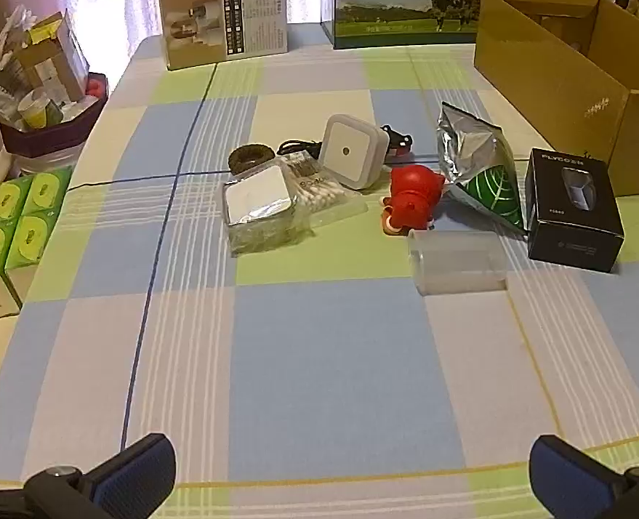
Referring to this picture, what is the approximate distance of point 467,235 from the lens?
0.457 m

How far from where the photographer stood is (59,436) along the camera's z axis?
0.332m

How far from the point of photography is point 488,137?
52.1 cm

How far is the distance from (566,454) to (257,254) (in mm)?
374

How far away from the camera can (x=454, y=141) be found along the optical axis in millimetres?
547

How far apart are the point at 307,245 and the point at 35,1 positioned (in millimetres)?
1605

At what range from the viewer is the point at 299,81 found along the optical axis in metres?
0.716

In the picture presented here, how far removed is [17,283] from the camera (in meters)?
0.743

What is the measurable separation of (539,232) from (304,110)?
34.2cm

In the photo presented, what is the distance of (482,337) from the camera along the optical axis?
38.8cm

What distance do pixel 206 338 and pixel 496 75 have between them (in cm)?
54.0

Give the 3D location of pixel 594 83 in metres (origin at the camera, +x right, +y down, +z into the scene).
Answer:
(0.274, -0.185, 0.481)

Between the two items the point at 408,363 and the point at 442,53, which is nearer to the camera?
the point at 408,363

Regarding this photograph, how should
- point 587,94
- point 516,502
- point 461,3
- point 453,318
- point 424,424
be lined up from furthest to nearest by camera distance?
point 461,3
point 587,94
point 453,318
point 424,424
point 516,502

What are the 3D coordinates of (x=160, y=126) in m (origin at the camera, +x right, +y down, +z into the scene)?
(-0.197, -0.166, 0.639)

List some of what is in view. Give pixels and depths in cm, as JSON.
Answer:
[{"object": "black shaver box", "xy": [573, 212], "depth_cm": 42.9}, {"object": "small appliance box", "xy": [222, 15], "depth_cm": 72.1}, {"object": "white square night light", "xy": [350, 147], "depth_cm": 52.0}, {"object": "open cardboard box", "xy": [616, 91], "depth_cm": 45.1}, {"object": "white lid", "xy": [260, 208], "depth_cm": 45.8}, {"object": "silver-and-green foil pouch", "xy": [478, 165], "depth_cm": 48.5}]

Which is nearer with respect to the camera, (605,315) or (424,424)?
(424,424)

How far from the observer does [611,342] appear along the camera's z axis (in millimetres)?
378
